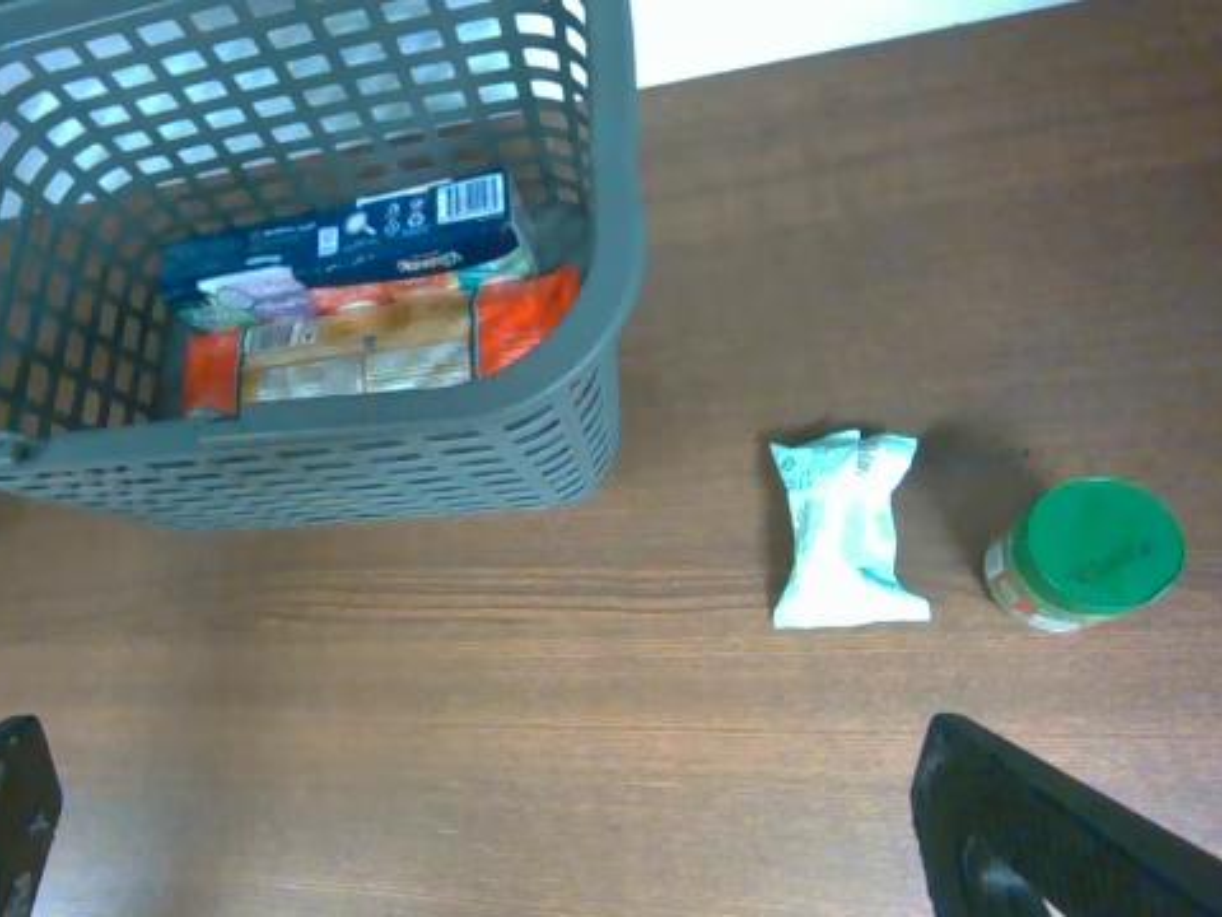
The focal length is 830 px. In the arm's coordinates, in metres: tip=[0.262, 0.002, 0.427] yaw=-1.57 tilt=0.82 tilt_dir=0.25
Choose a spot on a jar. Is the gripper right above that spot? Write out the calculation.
Jar: pixel (1085, 564)
Going straight down, the gripper lands at: (683, 763)
Error right in the picture ≈ 0.203 m
Error up in the picture ≈ 0.092 m
Picture right, in the arm's axes = (cos(yaw), sin(yaw)) = (cos(-1.57), sin(-1.57)) = (0.001, -1.000)
Picture up, in the arm's axes = (-sin(yaw), cos(yaw)) = (1.000, 0.001)
Move = error right · picture right + error up · picture up = 0.203 · (0.001, -1.000) + 0.092 · (1.000, 0.001) = (0.092, -0.203) m
Target = tip + move = (0.262, 0.002) + (0.092, -0.203) = (0.354, -0.201) m
Distance to move = √(0.092² + (-0.203)²) = 0.223 m
Lined up (within 0.02 m)? 0.223 ≥ 0.02, so no
